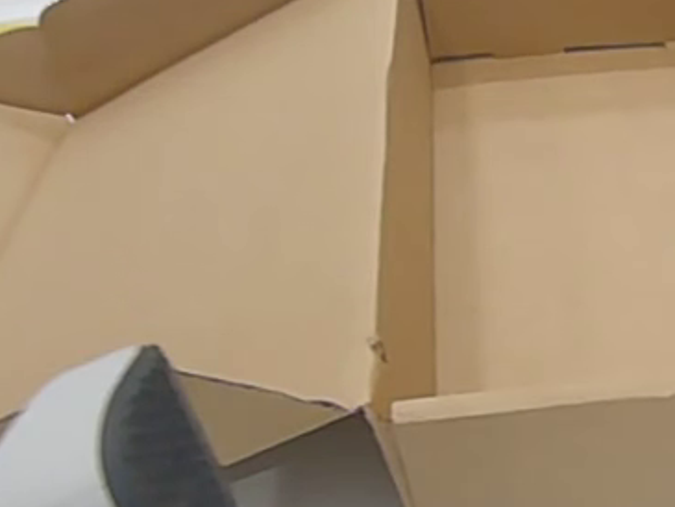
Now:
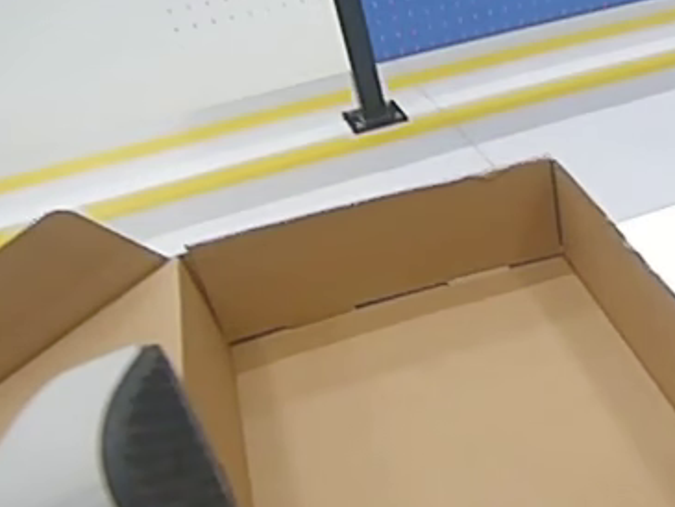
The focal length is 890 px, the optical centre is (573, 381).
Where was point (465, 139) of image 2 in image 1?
out of view
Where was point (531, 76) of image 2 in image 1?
out of view
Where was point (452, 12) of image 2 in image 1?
out of view
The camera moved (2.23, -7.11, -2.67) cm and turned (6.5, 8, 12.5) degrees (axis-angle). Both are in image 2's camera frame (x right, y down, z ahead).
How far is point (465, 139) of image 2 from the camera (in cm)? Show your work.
Match in image 1: out of view, so can't triangulate
Estimated depth ≈ 198.6 cm
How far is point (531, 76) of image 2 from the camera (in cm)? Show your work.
Match in image 1: out of view, so can't triangulate
Estimated depth ≈ 217.0 cm
